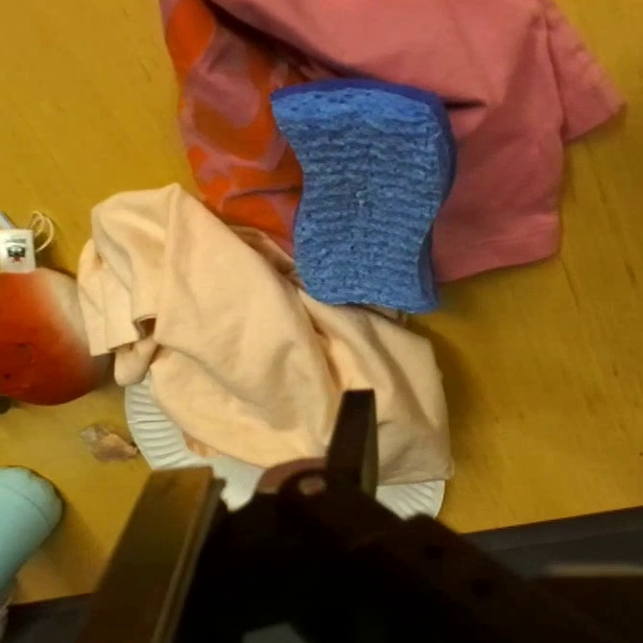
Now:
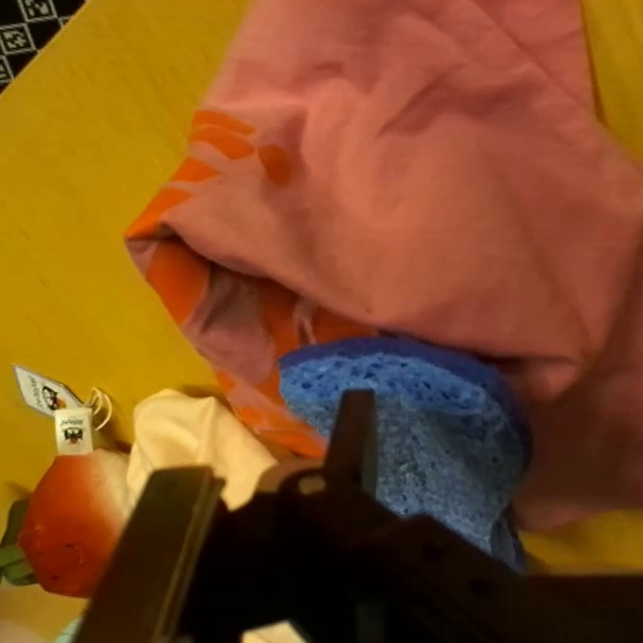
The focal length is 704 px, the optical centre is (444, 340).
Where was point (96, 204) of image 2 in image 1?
[56, 20]
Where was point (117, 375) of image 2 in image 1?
[60, 198]
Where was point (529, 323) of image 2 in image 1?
[454, 74]
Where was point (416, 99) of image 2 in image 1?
out of view
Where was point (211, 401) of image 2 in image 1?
[175, 186]
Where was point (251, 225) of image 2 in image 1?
out of view
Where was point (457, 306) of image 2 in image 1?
[404, 55]
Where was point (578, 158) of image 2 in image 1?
out of view
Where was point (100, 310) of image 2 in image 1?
[49, 129]
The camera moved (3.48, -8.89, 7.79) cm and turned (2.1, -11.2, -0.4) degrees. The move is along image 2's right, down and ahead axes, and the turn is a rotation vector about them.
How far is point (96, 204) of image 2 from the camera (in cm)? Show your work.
Match in image 1: (56, 20)
Lens distortion: small
Corrected for the turn = (56, 20) rotated by (-2.1, 11.2, 0.4) degrees = (226, 73)
Disparity in y = 73 - 204 = -131 px
Pixels from centre = 73 - 340 = -267 px
Depth = (focal length × move down - pixels from centre × move ahead) / disparity = (704 × (-8.89) - (-267) × 7.79) / (-131) = (-6258.56 - (-2079.93)) / (-131) = -4178.63 / (-131) = 31.9 cm
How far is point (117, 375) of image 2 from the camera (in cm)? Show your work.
Match in image 1: (60, 198)
Lens distortion: small
Corrected for the turn = (60, 198) rotated by (-2.1, 11.2, 0.4) degrees = (226, 233)
Disparity in y = 233 - 375 = -142 px
Pixels from centre = 233 - 340 = -107 px
Depth = (focal length × move down - pixels from centre × move ahead) / disparity = (704 × (-8.89) - (-107) × 7.79) / (-142) = (-6258.56 - (-833.53)) / (-142) = -5425.03 / (-142) = 38.2 cm
